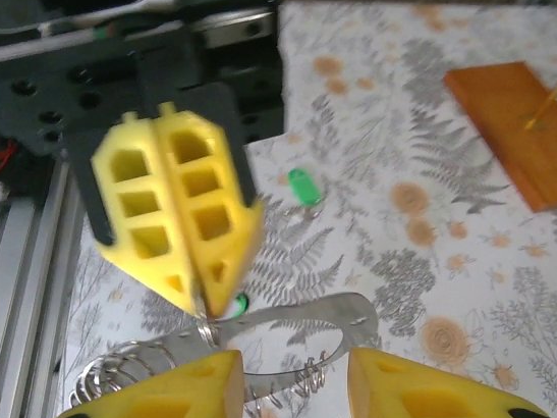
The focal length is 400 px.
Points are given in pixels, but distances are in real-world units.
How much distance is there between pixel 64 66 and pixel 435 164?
0.398m

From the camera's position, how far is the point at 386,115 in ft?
1.559

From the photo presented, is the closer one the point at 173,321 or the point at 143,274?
the point at 143,274

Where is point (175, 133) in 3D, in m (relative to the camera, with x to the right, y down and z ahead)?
(-0.031, -0.023, 0.121)

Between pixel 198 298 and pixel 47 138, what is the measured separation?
79mm

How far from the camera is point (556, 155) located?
433 mm

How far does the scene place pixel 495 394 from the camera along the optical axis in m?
0.066

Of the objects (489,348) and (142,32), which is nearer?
(142,32)

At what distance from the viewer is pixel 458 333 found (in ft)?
1.098

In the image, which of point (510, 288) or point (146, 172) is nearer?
point (146, 172)

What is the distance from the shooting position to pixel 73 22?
13.9cm

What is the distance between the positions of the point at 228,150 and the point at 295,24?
505mm

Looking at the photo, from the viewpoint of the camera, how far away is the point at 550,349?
1.087ft

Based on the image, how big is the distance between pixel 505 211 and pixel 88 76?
0.414 meters

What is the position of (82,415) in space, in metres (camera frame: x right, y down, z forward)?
(-0.032, 0.033, 0.064)

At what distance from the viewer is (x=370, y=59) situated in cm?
53.1

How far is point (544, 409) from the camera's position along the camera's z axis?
0.305 meters

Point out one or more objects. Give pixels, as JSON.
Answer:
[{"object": "ring", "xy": [205, 331]}]
